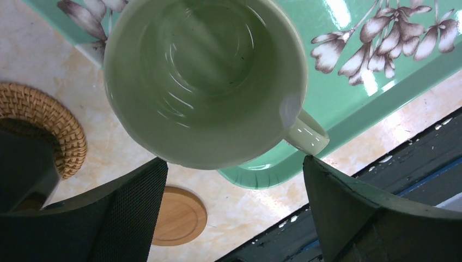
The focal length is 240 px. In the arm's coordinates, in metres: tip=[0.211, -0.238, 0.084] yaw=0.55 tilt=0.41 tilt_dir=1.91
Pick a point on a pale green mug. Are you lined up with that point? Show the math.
Pale green mug: at (206, 68)
Where the gripper would land: (227, 117)
Error right in the image ≈ -0.016 m
Error up in the image ≈ 0.050 m
Image right, in the arm's axes = (cos(yaw), sin(yaw)) = (cos(0.55), sin(0.55)) = (0.853, 0.523)
Image up, in the arm's axes = (-sin(yaw), cos(yaw)) = (-0.523, 0.853)
Move = error right * image right + error up * image up = -0.016 * (0.853, 0.523) + 0.050 * (-0.523, 0.853) = (-0.040, 0.034) m
Goal = tip + move = (0.211, -0.238) + (-0.040, 0.034) = (0.171, -0.204) m
Distance to move = sqrt((-0.040)^2 + 0.034^2) = 0.052 m
Lined up (within 0.02 m)? 0.052 >= 0.02, so no
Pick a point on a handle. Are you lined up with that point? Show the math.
Handle: at (307, 136)
Where the gripper would land: (227, 117)
Error right in the image ≈ 0.038 m
Error up in the image ≈ 0.024 m, ignoring height (the point only appears below the landing spot because of the viewpoint)
Image right, in the arm's axes = (cos(yaw), sin(yaw)) = (cos(0.55), sin(0.55)) = (0.853, 0.523)
Image up, in the arm's axes = (-sin(yaw), cos(yaw)) = (-0.523, 0.853)
Move = error right * image right + error up * image up = 0.038 * (0.853, 0.523) + 0.024 * (-0.523, 0.853) = (0.020, 0.040) m
Goal = tip + move = (0.211, -0.238) + (0.020, 0.040) = (0.231, -0.198) m
Distance to move = sqrt(0.020^2 + 0.040^2) = 0.045 m
Lined up (within 0.02 m)? 0.045 >= 0.02, so no
